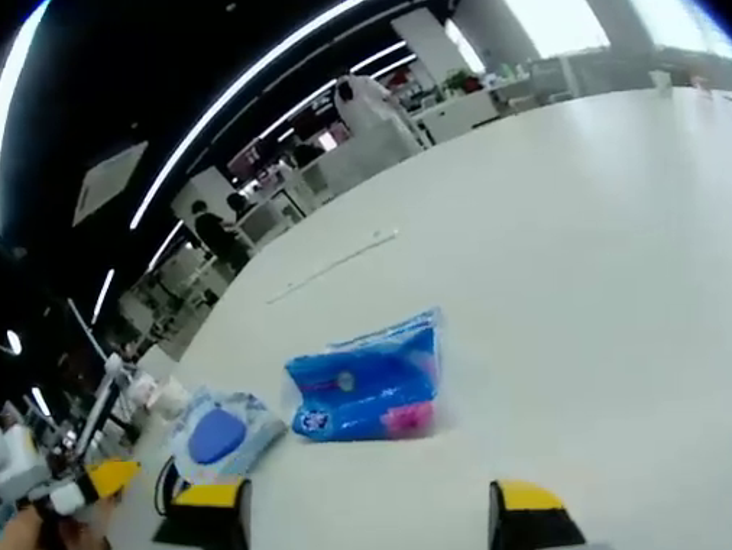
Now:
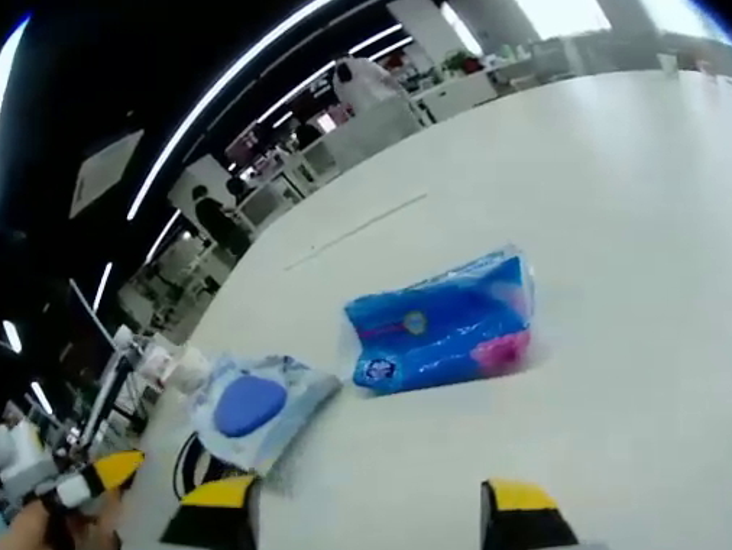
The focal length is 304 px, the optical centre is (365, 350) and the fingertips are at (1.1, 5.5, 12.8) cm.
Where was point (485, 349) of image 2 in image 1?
[394, 415]
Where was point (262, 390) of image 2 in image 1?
[228, 424]
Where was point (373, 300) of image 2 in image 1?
[311, 360]
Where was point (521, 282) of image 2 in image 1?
[433, 352]
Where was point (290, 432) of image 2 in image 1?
[243, 466]
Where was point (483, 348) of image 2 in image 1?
[393, 413]
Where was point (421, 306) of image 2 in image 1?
[351, 367]
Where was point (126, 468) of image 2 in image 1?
[120, 477]
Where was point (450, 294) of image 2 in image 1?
[374, 359]
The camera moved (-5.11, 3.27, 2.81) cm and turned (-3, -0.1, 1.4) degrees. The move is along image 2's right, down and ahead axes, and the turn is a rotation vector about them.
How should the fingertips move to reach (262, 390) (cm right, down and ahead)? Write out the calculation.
Match in image 1: (228, 424)
Lens distortion: too large to triangulate
Depth by eye ~ 29.8 cm
Right of the camera ~ -10.6 cm
Down from the camera ~ 4.1 cm
Offset = (right, down, depth) - fingertips = (-10.6, 4.1, 29.8) - (1.1, 5.5, 12.8) = (-11.7, -1.4, 17.0) cm
Between the fingers? no
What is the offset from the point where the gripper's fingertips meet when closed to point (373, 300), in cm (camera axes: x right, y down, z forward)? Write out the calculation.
Match in image 1: (311, 360)
Lens distortion: small
Corrected for the turn = (311, 360) rotated by (3, 0.1, -1.4) degrees = (312, 345)
Shift in x = 312 - 373 = -61 px
Pixels from centre = 312 - 365 = -53 px
Depth = (focal length * move right - pixels from centre * move ahead) / shift = (304 * (-5.11) - (-53) * 2.81) / (-61) = (-1553.44 - (-148.93)) / (-61) = -1404.51 / (-61) = 23.0 cm
Right of the camera = (x - centre x) * depth / focal length = (373 - 365) * 23.0 / 304 = 0.6 cm
Down from the camera = (y - centre y) * depth / focal length = (300 - 350) * 23.0 / 304 = -3.8 cm
Offset = (right, down, depth) - fingertips = (0.6, -3.8, 23.0) - (1.1, 5.5, 12.8) = (-0.5, -9.3, 10.2) cm
Between the fingers? no
